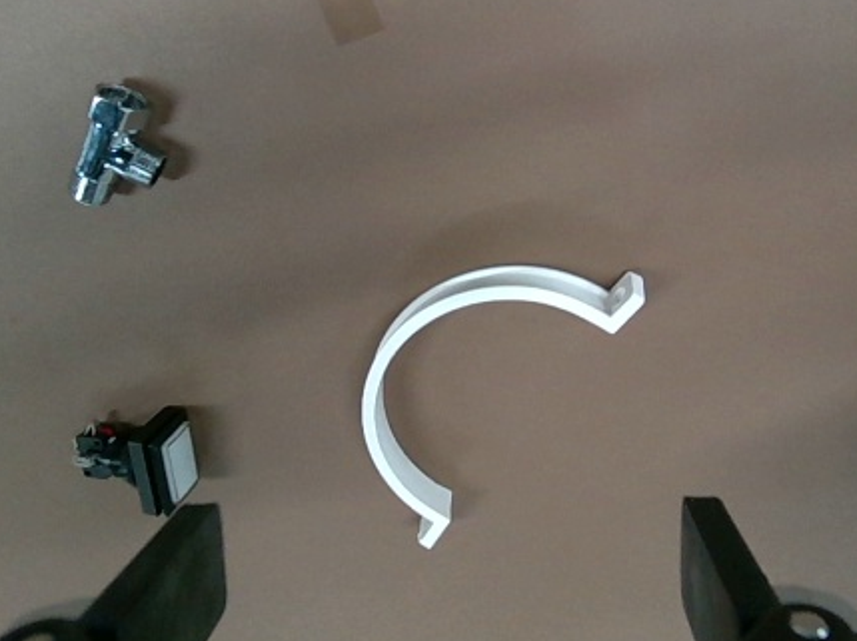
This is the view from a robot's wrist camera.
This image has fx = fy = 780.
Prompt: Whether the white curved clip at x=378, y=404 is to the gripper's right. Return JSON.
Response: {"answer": false}

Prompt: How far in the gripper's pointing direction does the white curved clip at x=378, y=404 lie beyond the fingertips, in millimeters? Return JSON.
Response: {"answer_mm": 249}

